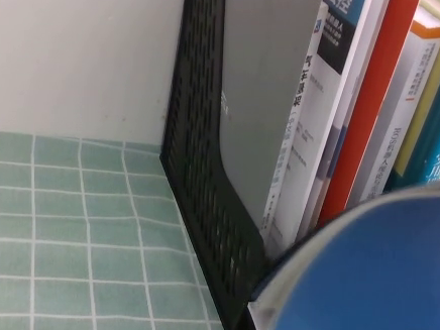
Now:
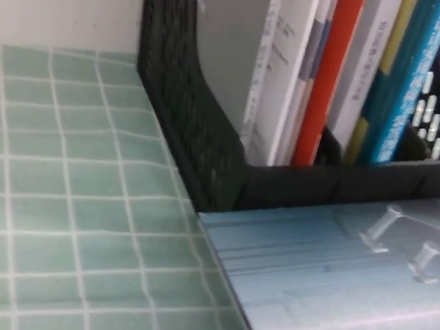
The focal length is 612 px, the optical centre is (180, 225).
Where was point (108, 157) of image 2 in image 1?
[130, 243]
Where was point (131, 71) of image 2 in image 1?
[155, 160]
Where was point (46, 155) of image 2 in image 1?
[71, 240]
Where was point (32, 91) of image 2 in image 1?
[61, 178]
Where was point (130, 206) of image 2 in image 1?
[150, 291]
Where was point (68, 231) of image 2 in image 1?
[88, 315]
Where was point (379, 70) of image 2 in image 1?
[394, 171]
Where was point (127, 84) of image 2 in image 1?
[151, 173]
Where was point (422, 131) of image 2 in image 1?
hidden
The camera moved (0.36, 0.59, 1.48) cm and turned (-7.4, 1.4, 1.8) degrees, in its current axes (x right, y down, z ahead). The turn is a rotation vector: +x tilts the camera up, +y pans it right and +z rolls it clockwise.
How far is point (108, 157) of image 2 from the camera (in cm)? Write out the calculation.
Match in image 1: (130, 243)
Lens distortion: small
With the camera's turn undone = (130, 243) rotated by (7.4, -1.4, -1.8) degrees = (114, 166)
Parallax in y = 166 - 157 = 9 px, too small to triangulate
Depth ≈ 54.7 cm
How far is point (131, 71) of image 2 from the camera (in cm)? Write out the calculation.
Match in image 1: (155, 160)
Lens distortion: small
With the camera's turn undone = (155, 160) rotated by (7.4, -1.4, -1.8) degrees = (136, 79)
Parallax in y = 79 - 71 = 8 px, too small to triangulate
Depth ≈ 64.5 cm
